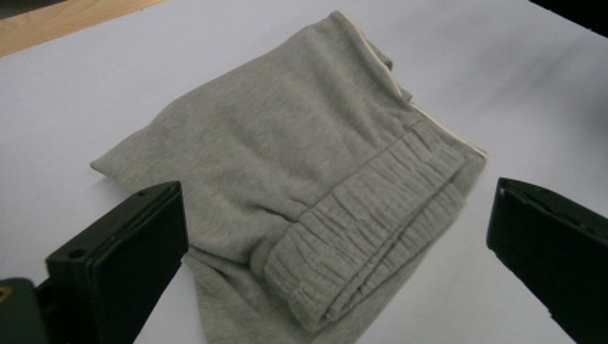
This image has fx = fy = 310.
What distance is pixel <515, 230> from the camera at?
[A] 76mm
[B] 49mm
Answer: A
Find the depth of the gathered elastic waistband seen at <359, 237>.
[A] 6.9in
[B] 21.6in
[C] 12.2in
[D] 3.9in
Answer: A
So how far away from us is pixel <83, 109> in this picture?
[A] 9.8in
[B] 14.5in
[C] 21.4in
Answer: A
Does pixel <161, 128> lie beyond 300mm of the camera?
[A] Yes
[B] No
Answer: B
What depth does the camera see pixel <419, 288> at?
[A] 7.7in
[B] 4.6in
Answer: A
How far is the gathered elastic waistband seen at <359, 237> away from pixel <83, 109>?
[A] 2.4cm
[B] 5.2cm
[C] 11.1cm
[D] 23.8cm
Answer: D
